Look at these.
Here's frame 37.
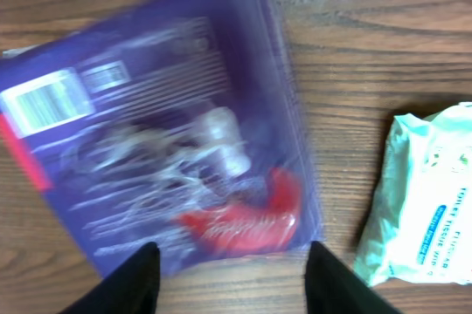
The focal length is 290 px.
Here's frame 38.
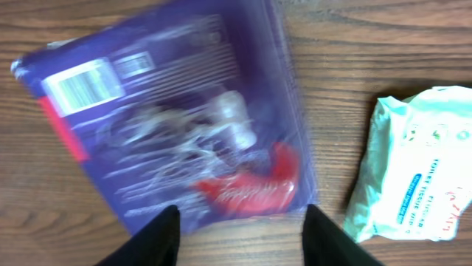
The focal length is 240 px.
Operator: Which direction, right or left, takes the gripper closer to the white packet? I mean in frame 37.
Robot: right
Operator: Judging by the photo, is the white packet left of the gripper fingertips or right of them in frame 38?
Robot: right
